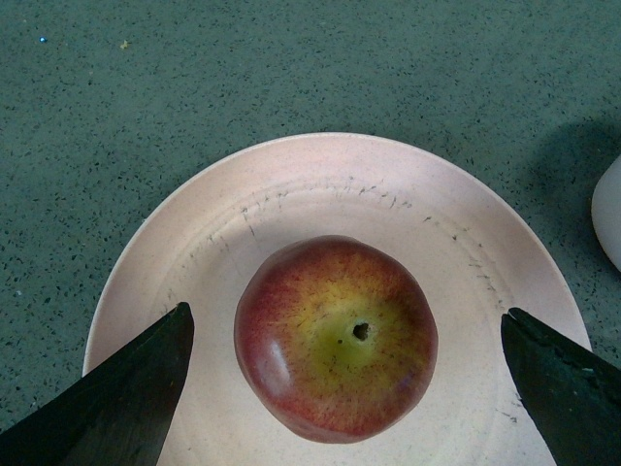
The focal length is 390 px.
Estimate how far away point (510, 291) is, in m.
0.198
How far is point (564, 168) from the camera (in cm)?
24.4
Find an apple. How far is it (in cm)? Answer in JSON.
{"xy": [337, 334], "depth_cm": 12.4}
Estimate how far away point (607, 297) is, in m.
0.212
